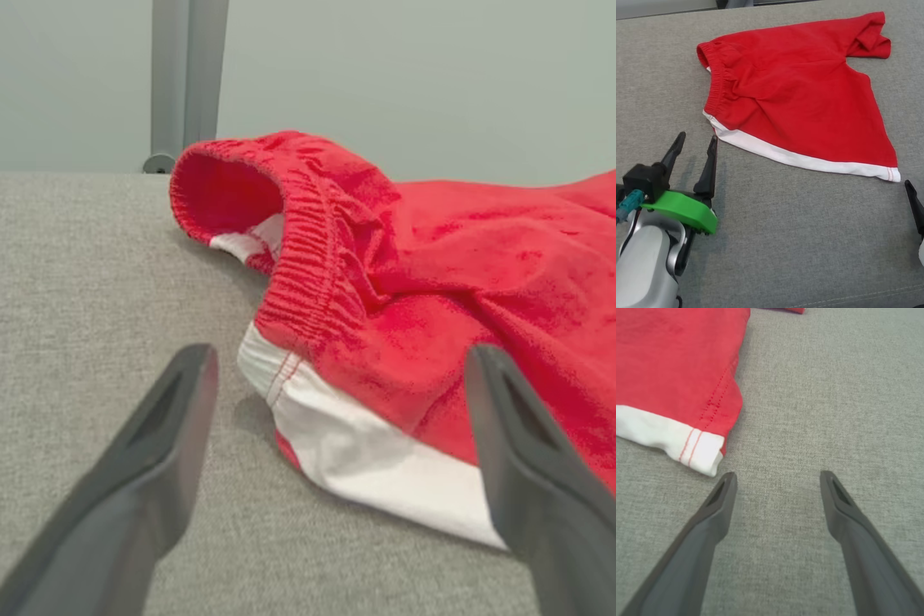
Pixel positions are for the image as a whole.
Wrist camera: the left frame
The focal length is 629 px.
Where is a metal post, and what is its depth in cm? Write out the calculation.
Pixel: (190, 15)
Edge pixels: (151, 27), (225, 31)
Span in pixels = sqrt((225 - 151)^2 + (31 - 27)^2) = 74 px
True span: about 7.1 cm
Distance from the camera = focal length * true span / span in pixels = 629 * 7.1 / 74 = 60.3 cm
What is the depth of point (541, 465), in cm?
7.9
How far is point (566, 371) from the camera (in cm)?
20.2
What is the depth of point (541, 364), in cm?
20.4
